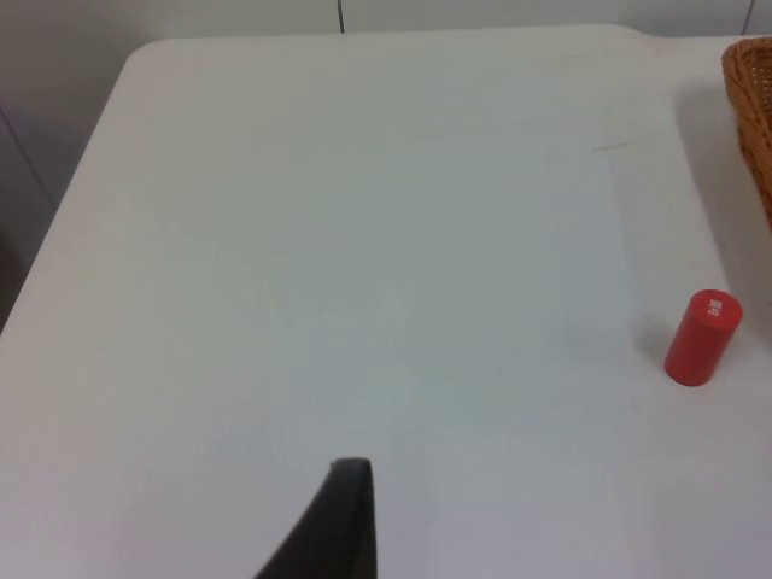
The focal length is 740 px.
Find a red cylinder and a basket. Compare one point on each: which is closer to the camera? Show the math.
Red cylinder: at (714, 313), depth ≈ 42.4 cm
Basket: at (746, 60), depth ≈ 59.8 cm
Compare the depths: 42.4 < 59.8
Answer: red cylinder
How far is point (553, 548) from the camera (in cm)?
39.7
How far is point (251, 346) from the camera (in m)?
0.493
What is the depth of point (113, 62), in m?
0.777
